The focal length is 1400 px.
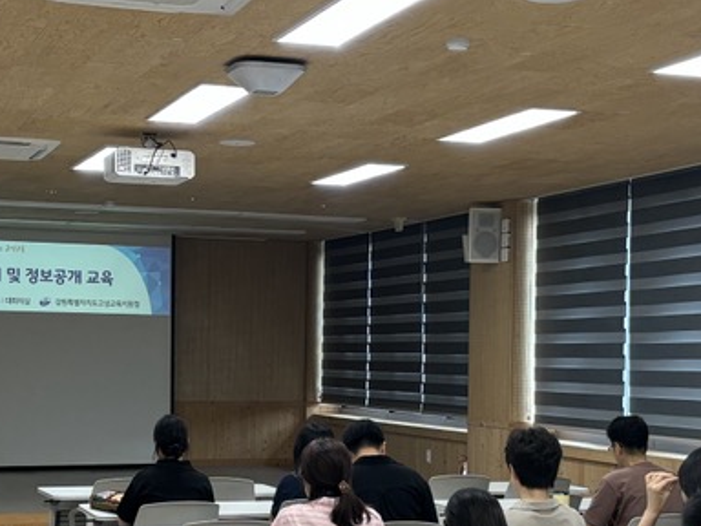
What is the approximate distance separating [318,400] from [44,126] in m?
8.60

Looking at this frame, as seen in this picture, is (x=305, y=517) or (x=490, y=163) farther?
(x=490, y=163)

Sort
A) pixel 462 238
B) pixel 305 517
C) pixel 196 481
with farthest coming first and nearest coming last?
pixel 462 238
pixel 196 481
pixel 305 517

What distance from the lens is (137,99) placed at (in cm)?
719

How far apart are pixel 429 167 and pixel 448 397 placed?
377 centimetres

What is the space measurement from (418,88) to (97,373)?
28.1 feet

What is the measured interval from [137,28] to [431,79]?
5.18ft

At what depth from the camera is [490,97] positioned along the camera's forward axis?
23.4 feet

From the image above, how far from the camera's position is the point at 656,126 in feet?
26.2

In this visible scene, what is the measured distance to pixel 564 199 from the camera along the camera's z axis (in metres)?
11.2

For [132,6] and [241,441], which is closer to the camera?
[132,6]

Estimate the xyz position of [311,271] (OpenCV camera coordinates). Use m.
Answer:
(-0.47, 0.10, 16.70)

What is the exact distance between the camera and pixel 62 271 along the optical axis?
14.0 meters

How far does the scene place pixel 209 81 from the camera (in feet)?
22.1

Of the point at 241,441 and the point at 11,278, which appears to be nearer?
the point at 11,278

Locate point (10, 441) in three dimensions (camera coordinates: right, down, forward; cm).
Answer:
(-353, 184, 1431)

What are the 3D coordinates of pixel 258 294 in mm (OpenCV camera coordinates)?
(-1098, 384, 16575)

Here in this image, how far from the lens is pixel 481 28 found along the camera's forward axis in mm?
5604

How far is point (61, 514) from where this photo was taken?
8871 millimetres

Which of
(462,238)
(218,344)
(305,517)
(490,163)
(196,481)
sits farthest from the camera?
(218,344)

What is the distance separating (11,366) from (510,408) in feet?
18.3

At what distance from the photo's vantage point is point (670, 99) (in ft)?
23.5

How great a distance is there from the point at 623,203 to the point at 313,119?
3473 mm
